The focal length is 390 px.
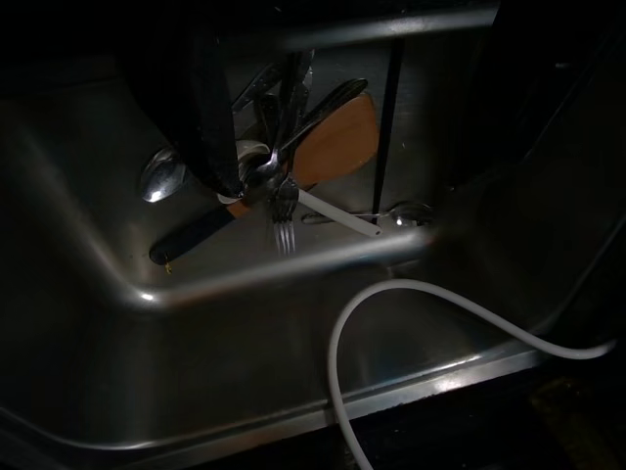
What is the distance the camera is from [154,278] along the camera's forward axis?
1.529 feet

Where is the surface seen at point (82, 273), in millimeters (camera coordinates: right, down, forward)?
(-241, 33, 405)

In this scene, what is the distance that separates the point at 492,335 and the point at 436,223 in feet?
0.49

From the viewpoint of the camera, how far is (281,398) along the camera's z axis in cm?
39.7

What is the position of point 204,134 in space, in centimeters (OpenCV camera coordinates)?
(-2.3, -2.3, 8.2)

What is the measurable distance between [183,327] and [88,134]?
9.20 inches

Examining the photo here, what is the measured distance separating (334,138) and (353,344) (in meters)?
0.23

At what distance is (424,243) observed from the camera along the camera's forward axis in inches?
19.78

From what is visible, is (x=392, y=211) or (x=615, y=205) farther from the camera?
(x=392, y=211)

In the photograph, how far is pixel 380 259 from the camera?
0.50m

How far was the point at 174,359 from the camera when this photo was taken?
427 mm

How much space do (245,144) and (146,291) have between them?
225mm

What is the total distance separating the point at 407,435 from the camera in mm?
431

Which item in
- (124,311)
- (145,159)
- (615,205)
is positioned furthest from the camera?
(124,311)

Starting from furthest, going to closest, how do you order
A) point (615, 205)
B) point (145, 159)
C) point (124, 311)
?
point (124, 311)
point (145, 159)
point (615, 205)

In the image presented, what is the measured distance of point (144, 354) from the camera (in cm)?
42.5

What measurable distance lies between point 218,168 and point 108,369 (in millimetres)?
378

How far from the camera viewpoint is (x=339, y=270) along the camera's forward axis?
1.639ft

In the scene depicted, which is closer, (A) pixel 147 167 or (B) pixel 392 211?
(A) pixel 147 167

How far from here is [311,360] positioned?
16.66 inches

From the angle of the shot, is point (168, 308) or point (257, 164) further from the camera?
point (168, 308)

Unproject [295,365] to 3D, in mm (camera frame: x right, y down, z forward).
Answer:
(-18, 134, 420)

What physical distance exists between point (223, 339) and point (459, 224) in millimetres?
316
